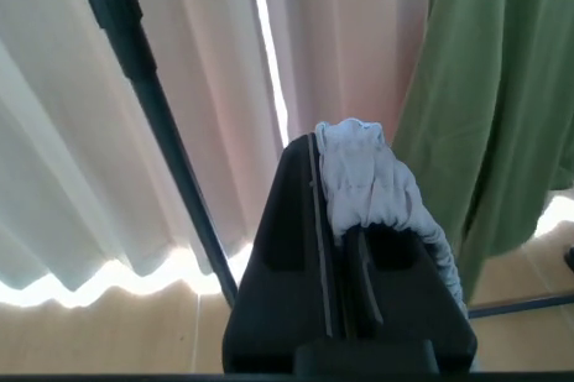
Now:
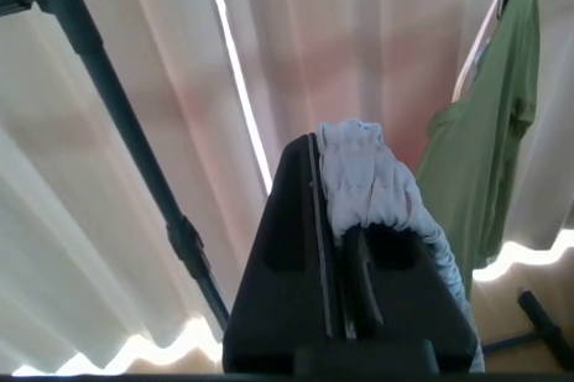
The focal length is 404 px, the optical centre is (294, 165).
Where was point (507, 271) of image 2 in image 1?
[554, 229]
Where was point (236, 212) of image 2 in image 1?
[228, 88]
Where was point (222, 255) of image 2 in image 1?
[209, 154]
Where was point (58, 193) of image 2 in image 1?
[2, 30]
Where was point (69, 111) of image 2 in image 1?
out of view
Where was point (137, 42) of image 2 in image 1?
out of view
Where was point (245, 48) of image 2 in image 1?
out of view
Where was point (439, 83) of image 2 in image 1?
out of view
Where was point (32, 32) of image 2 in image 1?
out of view
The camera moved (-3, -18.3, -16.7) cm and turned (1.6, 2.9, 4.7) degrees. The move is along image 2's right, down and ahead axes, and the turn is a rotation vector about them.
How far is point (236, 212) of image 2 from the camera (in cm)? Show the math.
Match in image 1: (228, 88)
Lens distortion: small
Without the rotation = (228, 88) rotated by (-1.6, -2.9, -4.7) degrees = (202, 105)
Parallax in y = 105 - 212 = -107 px
Pixels from centre = 105 - 165 = -60 px
Depth = (focal length · move down - pixels from centre · move ahead) / parallax = (404 · (-18.3) - (-60) · (-16.7)) / (-107) = (-7393.2 - 1002) / (-107) = -8395.2 / (-107) = 78.5 cm
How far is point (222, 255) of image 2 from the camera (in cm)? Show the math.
Match in image 1: (209, 154)
Lens distortion: small
Without the rotation = (209, 154) rotated by (-1.6, -2.9, -4.7) degrees = (187, 173)
Parallax in y = 173 - 255 = -82 px
Pixels from centre = 173 - 165 = 8 px
Depth = (focal length · move down - pixels from centre · move ahead) / parallax = (404 · (-18.3) - 8 · (-16.7)) / (-82) = (-7393.2 - (-133.6)) / (-82) = -7259.6 / (-82) = 88.5 cm
